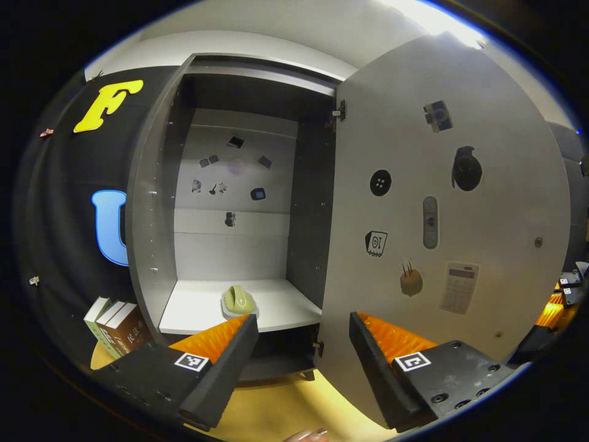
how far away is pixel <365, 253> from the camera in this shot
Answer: Approx. 11.1 in
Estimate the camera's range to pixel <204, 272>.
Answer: Approx. 21.2 in
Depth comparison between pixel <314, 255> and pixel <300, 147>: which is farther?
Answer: Pixel <300, 147>
